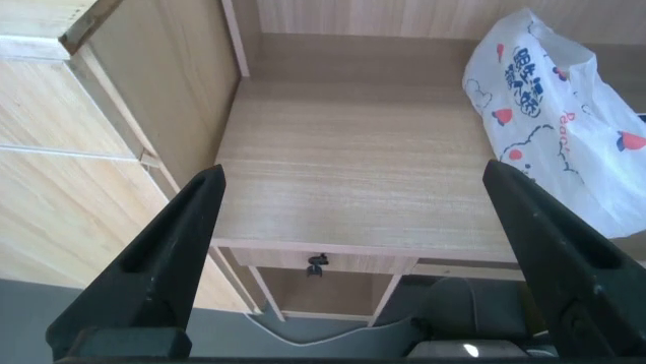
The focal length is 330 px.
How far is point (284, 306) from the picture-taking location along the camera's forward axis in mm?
835

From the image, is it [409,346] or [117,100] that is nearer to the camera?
[117,100]

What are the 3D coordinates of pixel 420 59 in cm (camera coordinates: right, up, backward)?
(17.0, 21.4, -58.2)

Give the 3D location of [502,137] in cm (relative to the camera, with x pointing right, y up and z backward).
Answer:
(23.7, 5.8, -44.0)

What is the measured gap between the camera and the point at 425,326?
0.916m

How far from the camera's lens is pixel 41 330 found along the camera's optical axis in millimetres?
975

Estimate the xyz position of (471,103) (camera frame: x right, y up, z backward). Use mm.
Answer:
(232, 123, -520)

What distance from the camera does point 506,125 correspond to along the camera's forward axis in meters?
0.440

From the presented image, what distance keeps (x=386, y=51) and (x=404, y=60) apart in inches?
1.52

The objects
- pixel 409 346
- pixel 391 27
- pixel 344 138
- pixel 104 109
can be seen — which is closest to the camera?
pixel 104 109

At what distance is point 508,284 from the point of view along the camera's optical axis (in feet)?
3.252

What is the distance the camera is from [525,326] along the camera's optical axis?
0.915 meters

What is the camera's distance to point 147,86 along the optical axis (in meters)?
0.321

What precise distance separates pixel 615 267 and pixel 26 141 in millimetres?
443

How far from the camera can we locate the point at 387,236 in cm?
38.7

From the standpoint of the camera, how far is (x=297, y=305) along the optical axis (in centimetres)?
83.7

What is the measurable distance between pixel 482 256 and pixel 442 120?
0.211 m

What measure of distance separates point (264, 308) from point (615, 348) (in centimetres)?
94.1

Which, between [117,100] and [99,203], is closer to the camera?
[117,100]

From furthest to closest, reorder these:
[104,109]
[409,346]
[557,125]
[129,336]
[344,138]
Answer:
[409,346] > [344,138] > [557,125] > [104,109] > [129,336]

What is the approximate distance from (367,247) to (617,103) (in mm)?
358

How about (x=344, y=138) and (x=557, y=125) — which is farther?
(x=344, y=138)

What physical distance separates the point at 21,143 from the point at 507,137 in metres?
0.553
